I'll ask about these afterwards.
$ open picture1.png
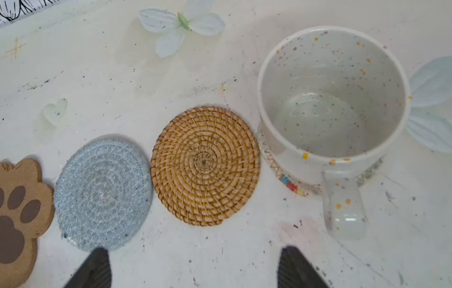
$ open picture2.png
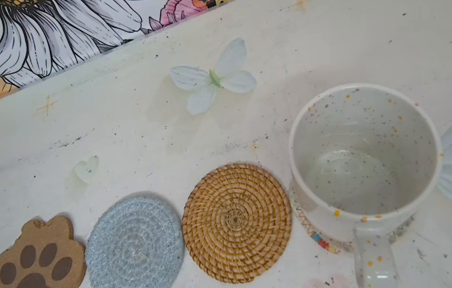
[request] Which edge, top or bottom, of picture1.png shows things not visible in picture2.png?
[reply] Bottom.
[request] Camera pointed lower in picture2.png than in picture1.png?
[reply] No.
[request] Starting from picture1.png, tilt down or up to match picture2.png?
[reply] Up.
